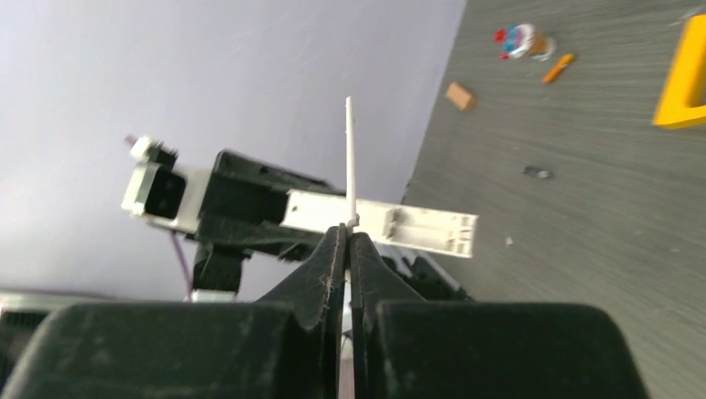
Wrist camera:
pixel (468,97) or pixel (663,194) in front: pixel (663,194)
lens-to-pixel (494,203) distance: 55.5 cm
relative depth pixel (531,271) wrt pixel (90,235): -28.5 cm
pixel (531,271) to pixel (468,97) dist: 30.6 cm
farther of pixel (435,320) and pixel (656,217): pixel (656,217)
